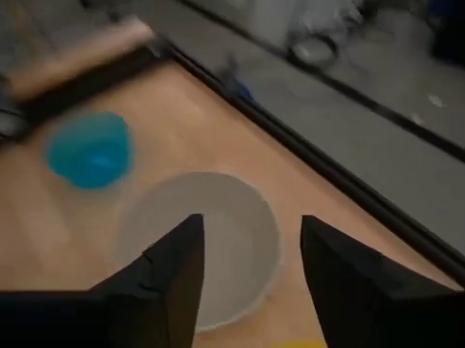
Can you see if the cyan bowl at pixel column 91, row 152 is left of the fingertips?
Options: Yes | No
Yes
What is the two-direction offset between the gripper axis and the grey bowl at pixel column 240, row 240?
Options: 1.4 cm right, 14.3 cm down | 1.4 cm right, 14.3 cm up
1.4 cm right, 14.3 cm down
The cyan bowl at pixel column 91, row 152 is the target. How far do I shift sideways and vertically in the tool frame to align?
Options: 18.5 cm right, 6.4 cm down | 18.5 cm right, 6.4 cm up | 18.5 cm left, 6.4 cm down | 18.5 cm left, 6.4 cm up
18.5 cm left, 6.4 cm down
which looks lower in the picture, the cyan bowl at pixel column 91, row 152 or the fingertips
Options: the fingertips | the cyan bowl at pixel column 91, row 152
the fingertips
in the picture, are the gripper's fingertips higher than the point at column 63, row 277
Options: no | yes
yes
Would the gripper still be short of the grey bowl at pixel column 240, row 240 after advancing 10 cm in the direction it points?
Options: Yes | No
Yes
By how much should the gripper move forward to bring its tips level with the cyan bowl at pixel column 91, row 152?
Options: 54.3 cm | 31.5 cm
31.5 cm
